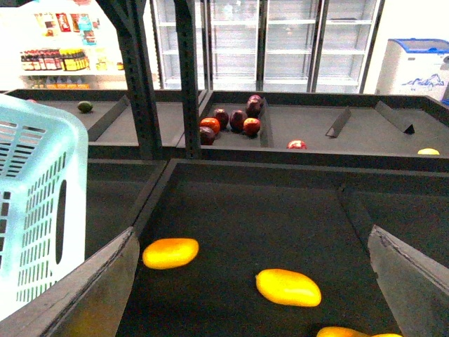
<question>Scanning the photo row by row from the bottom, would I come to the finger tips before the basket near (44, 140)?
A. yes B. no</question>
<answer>A</answer>
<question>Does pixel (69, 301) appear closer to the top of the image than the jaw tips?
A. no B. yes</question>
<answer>A</answer>
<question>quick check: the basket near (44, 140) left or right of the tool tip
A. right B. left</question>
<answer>B</answer>
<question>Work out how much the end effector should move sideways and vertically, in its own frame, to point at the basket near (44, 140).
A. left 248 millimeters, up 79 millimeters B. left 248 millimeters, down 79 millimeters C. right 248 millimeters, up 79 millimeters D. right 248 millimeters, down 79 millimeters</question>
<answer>B</answer>
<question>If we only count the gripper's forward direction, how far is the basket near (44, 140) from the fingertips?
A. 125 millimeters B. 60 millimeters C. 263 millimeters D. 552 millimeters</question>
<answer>C</answer>
